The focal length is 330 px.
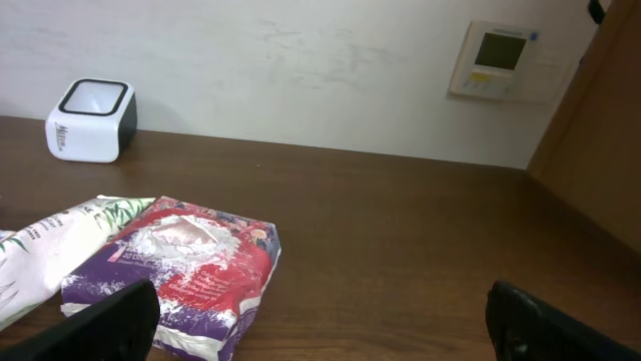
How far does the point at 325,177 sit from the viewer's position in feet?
1.769

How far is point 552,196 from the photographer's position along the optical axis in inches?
24.51

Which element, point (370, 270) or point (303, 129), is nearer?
point (370, 270)

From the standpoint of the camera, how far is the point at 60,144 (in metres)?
0.446

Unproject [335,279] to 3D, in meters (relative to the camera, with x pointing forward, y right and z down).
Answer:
(0.342, 0.018, 0.105)

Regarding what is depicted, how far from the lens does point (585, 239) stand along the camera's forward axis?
0.497 meters

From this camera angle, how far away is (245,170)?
51.7 cm

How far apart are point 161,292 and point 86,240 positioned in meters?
0.133

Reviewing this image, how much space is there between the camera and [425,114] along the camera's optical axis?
2.068 ft

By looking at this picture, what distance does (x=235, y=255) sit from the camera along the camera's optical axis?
26.4 cm

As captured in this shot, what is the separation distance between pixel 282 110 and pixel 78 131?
31.4 centimetres

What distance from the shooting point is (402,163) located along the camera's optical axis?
2.101 feet

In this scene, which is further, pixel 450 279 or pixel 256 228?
pixel 450 279

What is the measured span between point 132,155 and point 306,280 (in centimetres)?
35.2

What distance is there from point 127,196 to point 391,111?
46.1 cm

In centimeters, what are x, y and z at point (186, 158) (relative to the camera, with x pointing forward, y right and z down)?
(52.0, -21.0, -3.3)

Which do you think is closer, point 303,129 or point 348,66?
point 348,66
